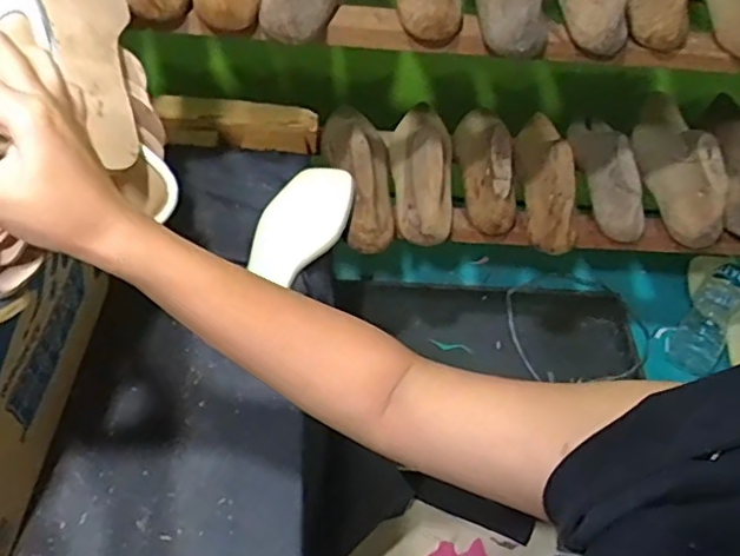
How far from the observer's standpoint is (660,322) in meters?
0.995

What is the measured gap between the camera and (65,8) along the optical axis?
484mm

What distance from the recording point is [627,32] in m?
0.605

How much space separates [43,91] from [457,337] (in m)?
0.704

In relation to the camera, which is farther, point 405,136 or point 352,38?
point 405,136

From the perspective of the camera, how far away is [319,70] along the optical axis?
3.300 ft

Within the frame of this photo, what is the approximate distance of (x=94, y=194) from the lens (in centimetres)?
34.3

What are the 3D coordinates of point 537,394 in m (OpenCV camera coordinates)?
(0.090, 0.062, 0.361)

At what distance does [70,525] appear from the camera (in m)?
0.501

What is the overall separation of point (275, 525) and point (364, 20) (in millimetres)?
438

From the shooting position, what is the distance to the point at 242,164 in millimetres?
784

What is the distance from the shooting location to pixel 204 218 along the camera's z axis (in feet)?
2.368

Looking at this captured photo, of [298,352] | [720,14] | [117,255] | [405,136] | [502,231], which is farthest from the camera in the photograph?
[405,136]

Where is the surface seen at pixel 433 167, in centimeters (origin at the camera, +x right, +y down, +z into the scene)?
(6.9, -12.0, 73.4)

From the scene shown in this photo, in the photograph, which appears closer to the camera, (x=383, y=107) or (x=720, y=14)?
(x=720, y=14)

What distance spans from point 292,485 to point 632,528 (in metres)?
0.317

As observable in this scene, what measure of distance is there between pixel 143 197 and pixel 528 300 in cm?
64.6

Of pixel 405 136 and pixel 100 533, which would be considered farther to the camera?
pixel 405 136

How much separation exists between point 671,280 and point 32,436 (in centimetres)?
90.9

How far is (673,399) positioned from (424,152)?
20.60 inches

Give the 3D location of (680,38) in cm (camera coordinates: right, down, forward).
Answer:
(27.5, -21.2, 59.8)

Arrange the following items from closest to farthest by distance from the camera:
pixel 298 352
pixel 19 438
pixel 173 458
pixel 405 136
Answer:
pixel 298 352 < pixel 19 438 < pixel 173 458 < pixel 405 136

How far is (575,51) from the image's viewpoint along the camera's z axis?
609 millimetres
